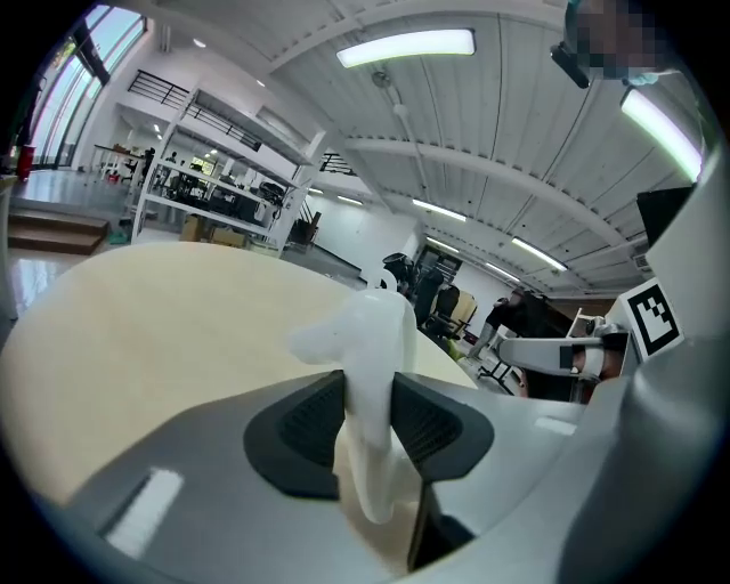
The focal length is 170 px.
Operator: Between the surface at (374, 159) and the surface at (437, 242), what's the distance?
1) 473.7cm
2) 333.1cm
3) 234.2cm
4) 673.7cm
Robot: 2
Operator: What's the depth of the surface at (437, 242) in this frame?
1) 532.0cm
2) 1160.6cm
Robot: 1
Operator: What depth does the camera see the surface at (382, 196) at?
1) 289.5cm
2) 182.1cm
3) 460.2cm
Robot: 3
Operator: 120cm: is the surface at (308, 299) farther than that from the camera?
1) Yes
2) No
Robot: 2
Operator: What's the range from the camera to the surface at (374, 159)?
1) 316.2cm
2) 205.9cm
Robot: 1
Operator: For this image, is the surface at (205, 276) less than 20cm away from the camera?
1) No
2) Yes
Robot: 1
